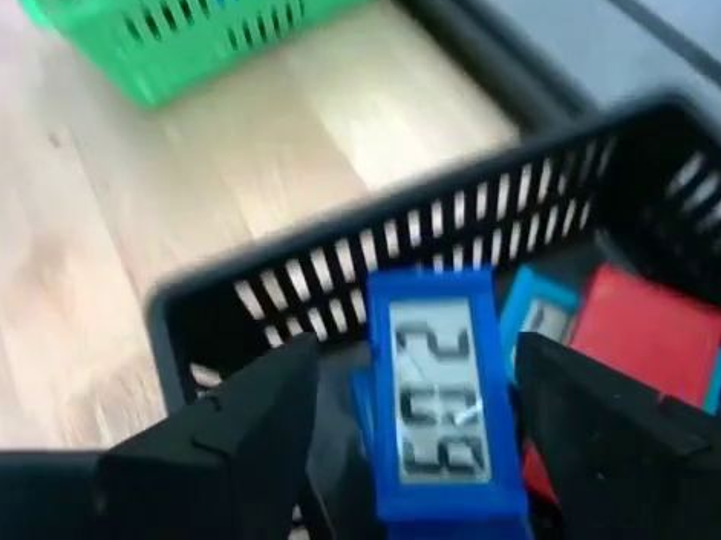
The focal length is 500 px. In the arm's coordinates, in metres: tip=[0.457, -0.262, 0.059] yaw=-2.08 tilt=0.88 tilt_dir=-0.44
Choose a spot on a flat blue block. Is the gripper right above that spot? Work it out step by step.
Flat blue block: at (435, 390)
Spot straight below the gripper: (415, 380)
Offset right in the image ≈ 0.005 m
Offset up in the image ≈ -0.003 m
Image right, in the arm's axes = (cos(yaw), sin(yaw)) = (cos(-2.08), sin(-2.08)) = (-0.487, -0.873)
Image up, in the arm's axes = (-sin(yaw), cos(yaw)) = (0.873, -0.487)
Move = offset right × image right + offset up × image up = 0.005 × (-0.487, -0.873) + (-0.003) × (0.873, -0.487) = (-0.005, -0.003) m
Target = tip + move = (0.457, -0.262) + (-0.005, -0.003) = (0.452, -0.265) m
Length of the move = √((-0.005)² + (-0.003)²) = 0.006 m
Lined up (within 0.02 m)? 0.006 < 0.02, so yes
